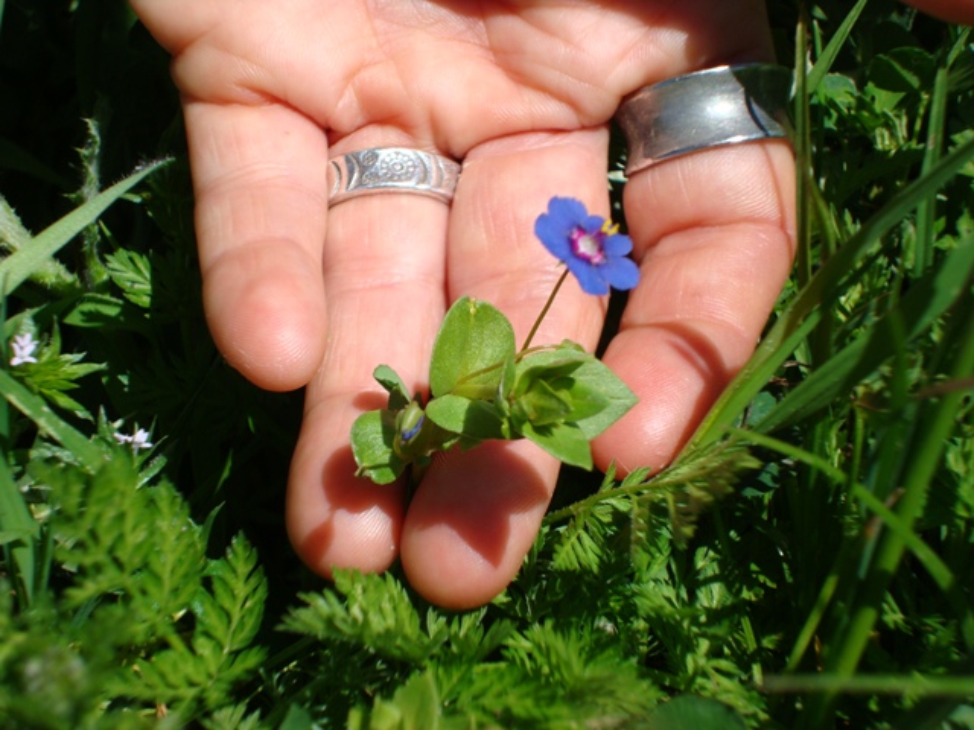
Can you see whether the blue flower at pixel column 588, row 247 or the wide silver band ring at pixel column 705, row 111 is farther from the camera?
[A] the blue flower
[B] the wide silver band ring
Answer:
B
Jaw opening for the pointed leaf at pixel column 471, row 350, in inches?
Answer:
0.3 inches.
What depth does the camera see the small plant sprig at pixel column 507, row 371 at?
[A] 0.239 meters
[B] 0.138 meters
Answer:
B
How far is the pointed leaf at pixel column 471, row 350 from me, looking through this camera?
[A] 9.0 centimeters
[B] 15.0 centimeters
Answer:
B
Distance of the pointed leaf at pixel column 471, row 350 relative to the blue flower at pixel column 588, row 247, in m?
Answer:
0.017 meters.
